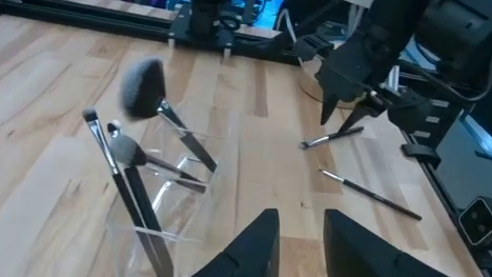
With 12 o'clock as straight ahead, which is closer to the direction of the silver ferrule at (94, 124) for a viewer at the camera looking where it looks: 3 o'clock or 9 o'clock?
Answer:
9 o'clock.
Would a small pan to the left move the dark-handled brush at (145, 104) closer to the edge of the picture?
Answer:
No.
